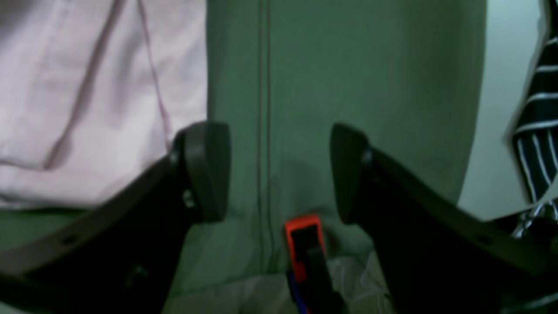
Along the viewing direction, how far away is the spot at column 265, row 31?
~15.9 centimeters
What is the range offset of the spot at column 59, row 202 behind the spot at column 496, row 247?
~9.5 centimeters
For this image, determine the depth of the spot at column 417, row 158.
~21.0 centimeters
At what distance from the camera does the spot at column 304, row 179 appear?
~18.6 centimeters
